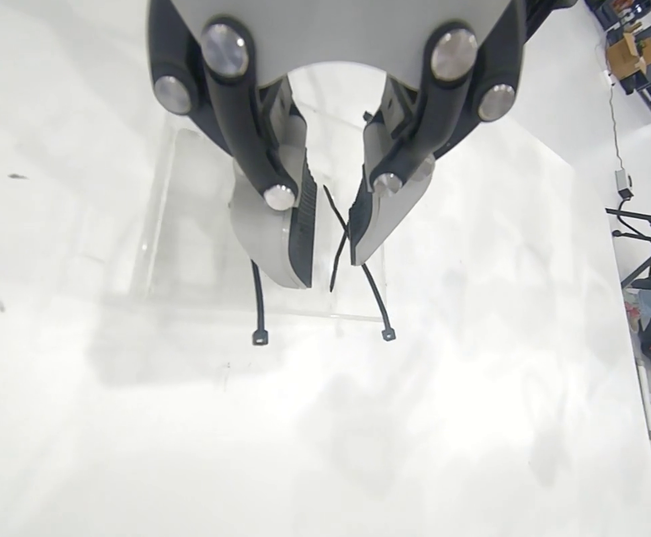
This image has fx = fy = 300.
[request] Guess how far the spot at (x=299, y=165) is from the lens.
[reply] The depth of the spot at (x=299, y=165) is 8.5 cm.
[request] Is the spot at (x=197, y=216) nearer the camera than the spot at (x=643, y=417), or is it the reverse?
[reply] The nearer to the camera, of the spot at (x=197, y=216) and the spot at (x=643, y=417), is the spot at (x=197, y=216).
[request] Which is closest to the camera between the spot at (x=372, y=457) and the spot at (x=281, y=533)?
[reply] In the depth comparison of the spot at (x=372, y=457) and the spot at (x=281, y=533), the closer one is the spot at (x=281, y=533).
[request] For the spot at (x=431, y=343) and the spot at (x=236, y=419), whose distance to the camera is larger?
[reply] Seen from the camera, of the spot at (x=431, y=343) and the spot at (x=236, y=419) the further one is the spot at (x=431, y=343).
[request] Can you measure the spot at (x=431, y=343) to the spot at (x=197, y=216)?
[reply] The segment joining the spot at (x=431, y=343) and the spot at (x=197, y=216) has a length of 15.5 cm.
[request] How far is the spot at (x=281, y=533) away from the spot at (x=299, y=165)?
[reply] Going straight from the spot at (x=281, y=533) to the spot at (x=299, y=165) covers 14.9 cm.
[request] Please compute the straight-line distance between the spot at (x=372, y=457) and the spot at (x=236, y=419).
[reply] Going straight from the spot at (x=372, y=457) to the spot at (x=236, y=419) covers 7.6 cm.
